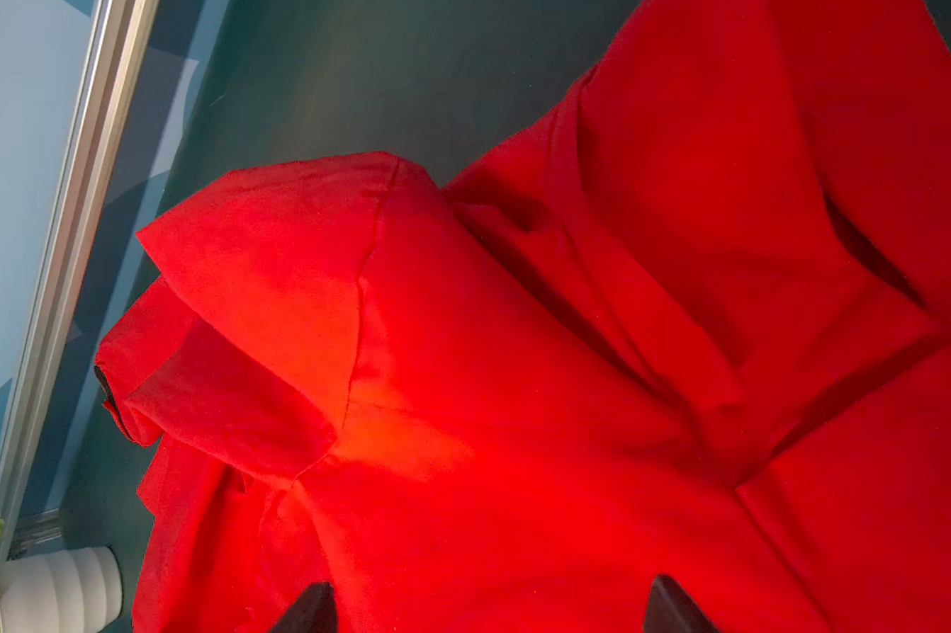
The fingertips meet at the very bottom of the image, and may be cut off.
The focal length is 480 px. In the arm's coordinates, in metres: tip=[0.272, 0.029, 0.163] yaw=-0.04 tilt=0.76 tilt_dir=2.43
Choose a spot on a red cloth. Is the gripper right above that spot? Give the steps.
Red cloth: pixel (728, 347)
Going straight down, the gripper lands at: (625, 483)
Offset right in the image ≈ 0.028 m
Offset up in the image ≈ 0.044 m
Image right, in the arm's axes = (cos(yaw), sin(yaw)) = (cos(-0.04), sin(-0.04)) = (0.999, -0.040)
Image up, in the arm's axes = (-sin(yaw), cos(yaw)) = (0.040, 0.999)
Move = offset right × image right + offset up × image up = 0.028 × (0.999, -0.040) + 0.044 × (0.040, 0.999) = (0.030, 0.043) m
Goal = tip + move = (0.272, 0.029) + (0.030, 0.043) = (0.302, 0.072) m
Distance to move = √(0.030² + 0.043²) = 0.052 m
Lined up (within 0.02 m)? 0.052 ≥ 0.02, so no
